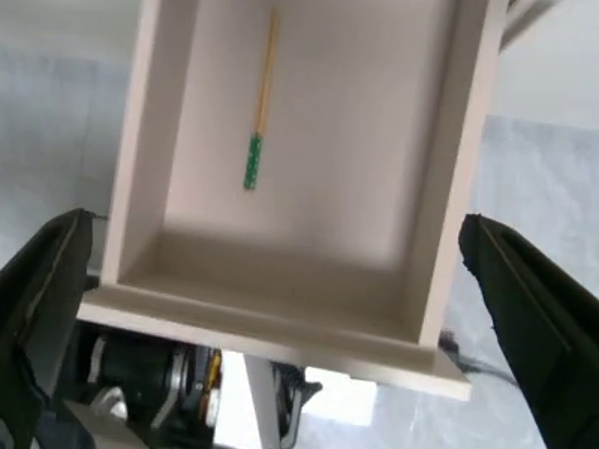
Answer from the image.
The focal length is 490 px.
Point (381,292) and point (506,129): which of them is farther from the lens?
Point (506,129).
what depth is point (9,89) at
98.1 cm.
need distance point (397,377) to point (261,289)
23.5 cm.
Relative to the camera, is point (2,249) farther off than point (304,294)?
Yes.
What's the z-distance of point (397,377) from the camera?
43.6 cm.
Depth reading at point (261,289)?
62.2 cm.
